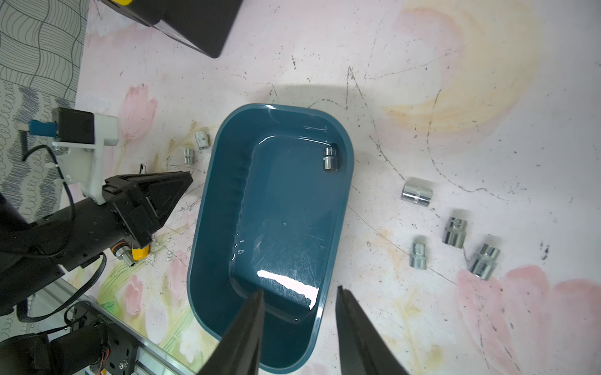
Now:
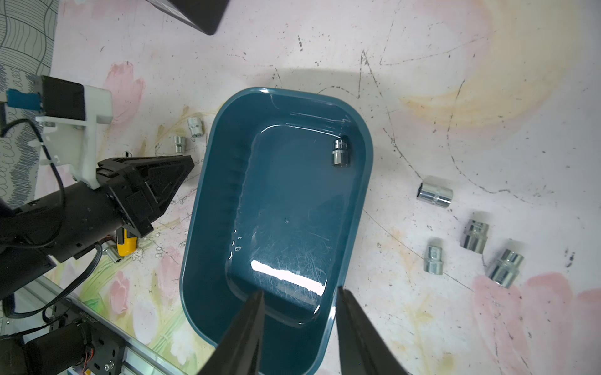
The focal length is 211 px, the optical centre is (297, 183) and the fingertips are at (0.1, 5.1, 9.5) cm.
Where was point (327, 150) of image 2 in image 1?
[319, 156]
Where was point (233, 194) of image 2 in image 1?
[236, 200]
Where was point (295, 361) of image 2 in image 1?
[291, 352]
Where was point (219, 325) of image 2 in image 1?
[226, 320]
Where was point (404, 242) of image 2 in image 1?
[391, 240]
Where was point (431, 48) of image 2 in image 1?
[410, 62]
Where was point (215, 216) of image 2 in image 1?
[219, 221]
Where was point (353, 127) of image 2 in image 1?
[339, 136]
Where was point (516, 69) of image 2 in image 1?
[486, 78]
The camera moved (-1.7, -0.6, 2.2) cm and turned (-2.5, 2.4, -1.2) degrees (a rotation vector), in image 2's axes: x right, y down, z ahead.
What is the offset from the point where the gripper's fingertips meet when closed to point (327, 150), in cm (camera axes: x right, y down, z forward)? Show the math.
Same point in image 1: (319, 156)
Lens distortion: small
Corrected for the turn = (319, 156) rotated by (2.5, -2.4, 1.2) degrees = (311, 147)
Disparity in x = 311 - 327 = -16 px
Pixels from centre = 311 - 297 = 14 px
Depth = (focal length * move right - pixels from centre * move ahead) / disparity = (211 * (-1.7) - 14 * 2.2) / (-16) = (-358.7 - 30.8) / (-16) = -389.5 / (-16) = 24.3 cm
Right of the camera: about 3.5 cm
Down from the camera: about -3.6 cm
From the fingertips = (right, down, depth) - fingertips = (3.5, -3.6, 24.3) - (0.1, 5.1, 9.5) = (3.4, -8.7, 14.8) cm
Would closing now pinch that exact spot? no
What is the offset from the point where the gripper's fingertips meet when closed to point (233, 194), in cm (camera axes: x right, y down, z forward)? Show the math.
Same point in image 1: (236, 200)
Lens distortion: small
Corrected for the turn = (236, 200) rotated by (2.5, -2.4, 1.2) degrees = (226, 190)
Disparity in x = 226 - 233 = -7 px, too small to triangulate
Depth by eye: about 27.1 cm
Right of the camera: about -8.1 cm
Down from the camera: about 1.3 cm
From the fingertips = (right, down, depth) - fingertips = (-8.1, 1.3, 27.1) - (0.1, 5.1, 9.5) = (-8.2, -3.8, 17.6) cm
Would closing now pinch that exact spot? no
